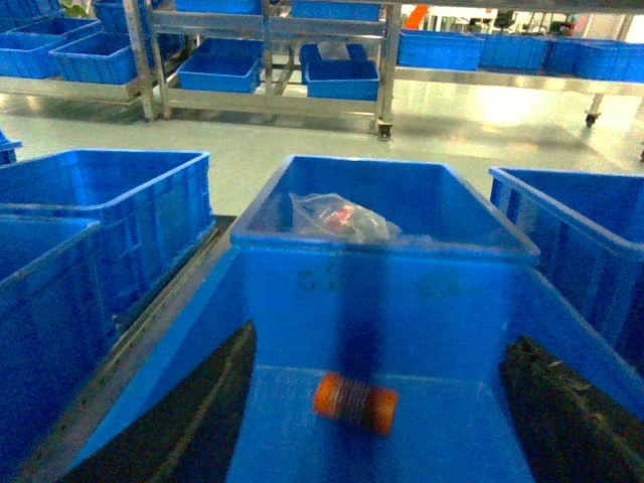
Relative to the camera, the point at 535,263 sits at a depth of 434 mm.
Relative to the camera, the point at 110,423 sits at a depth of 216 mm.
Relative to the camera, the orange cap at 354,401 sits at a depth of 399 mm.
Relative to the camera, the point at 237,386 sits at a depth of 87 mm.
